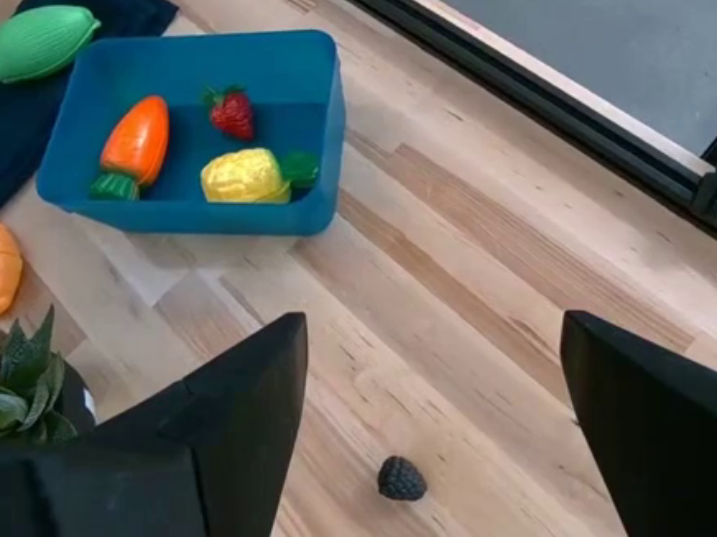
<question>Would a robot that believes the blue tupperware is further right than the carrot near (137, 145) in this view be mistaken?</question>
<answer>no</answer>
<question>Measured horizontally, which is nearer the left border of the photo: the blue tupperware or the carrot?</question>
<answer>the carrot</answer>
<question>Would a rule saying the gripper must be to the right of the strawberry near (232, 104), in the camera's view, be satisfied?</question>
<answer>yes</answer>
<question>Which thirds line would the strawberry near (232, 104) have to cross the centre of the frame to reach: right or left?</question>
<answer>right</answer>
